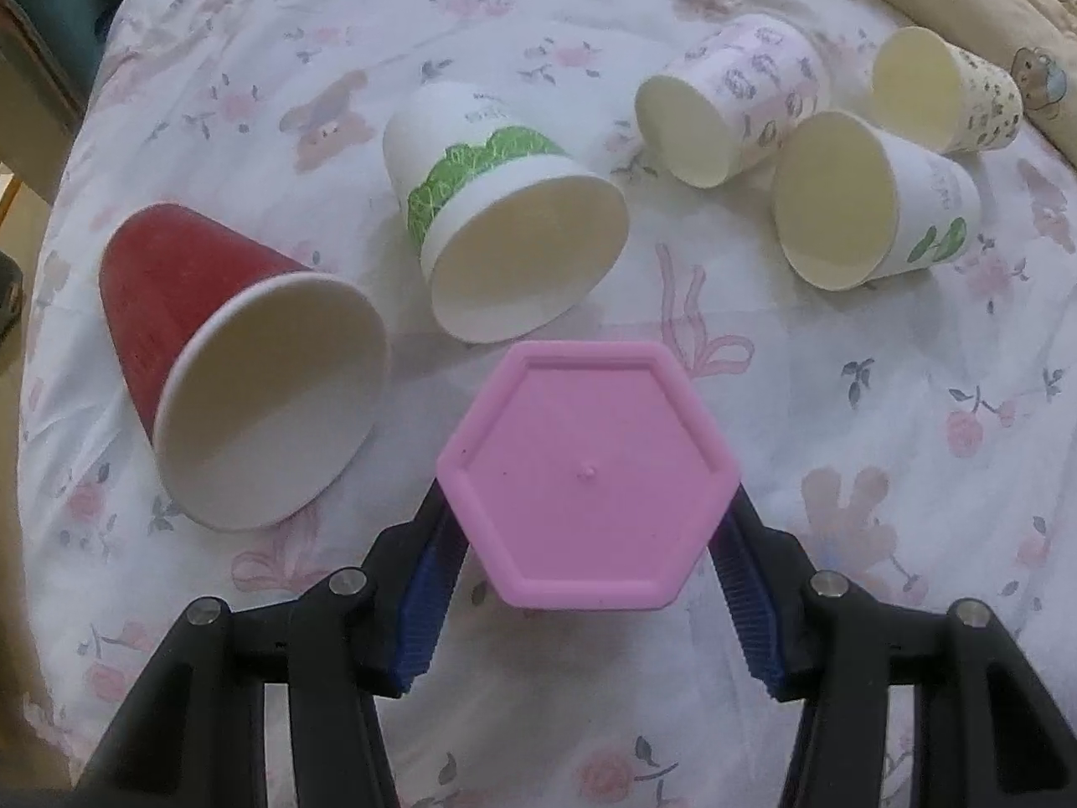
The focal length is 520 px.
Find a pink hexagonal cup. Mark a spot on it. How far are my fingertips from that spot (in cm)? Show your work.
Where the fingertips would meet: pixel (585, 488), depth ≈ 13.1 cm
Pink hexagonal cup: pixel (585, 475), depth ≈ 8.3 cm
Ahead = object depth - fingertip depth = 8.3 - 13.1 = -4.8 cm
Right of the fingertips ≈ 0.0 cm
Down from the fingertips ≈ -1.5 cm
Straight-line distance = sqrt(ahead^2 + right^2 + down^2) = sqrt((-4.8)^2 + 0.0^2 + (-1.5)^2) = 5.0 cm
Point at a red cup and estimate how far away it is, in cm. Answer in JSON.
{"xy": [250, 357], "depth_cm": 11.4}
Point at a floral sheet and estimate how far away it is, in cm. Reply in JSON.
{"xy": [1009, 422], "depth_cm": 17.7}
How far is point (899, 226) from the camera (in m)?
0.15
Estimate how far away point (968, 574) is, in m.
0.15
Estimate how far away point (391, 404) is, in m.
0.18
